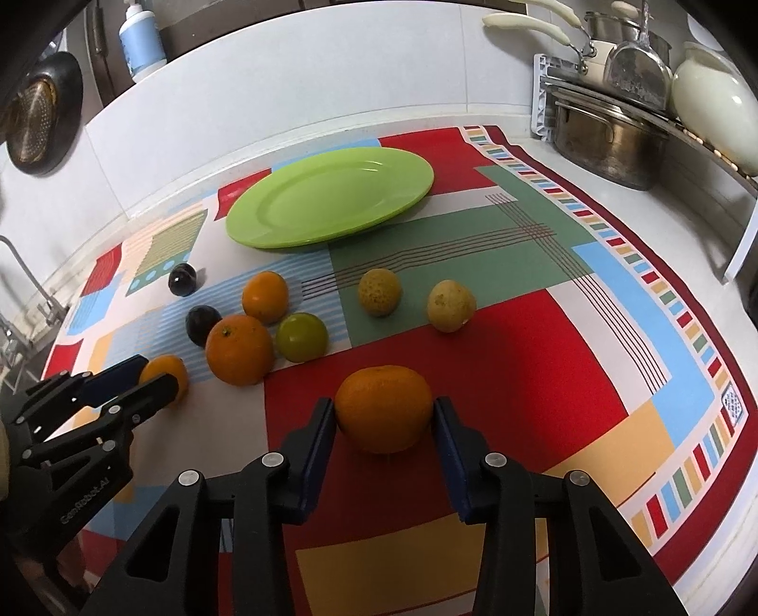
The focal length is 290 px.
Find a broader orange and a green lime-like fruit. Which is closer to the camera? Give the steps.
Broader orange: at (384, 408), depth ~ 10.3 cm
Green lime-like fruit: at (302, 338), depth ~ 14.8 cm
Compare the depths: 10.3 < 14.8
Closer: broader orange
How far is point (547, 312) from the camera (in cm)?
16.1
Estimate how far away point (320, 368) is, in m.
0.16
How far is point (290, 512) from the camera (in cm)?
6.3
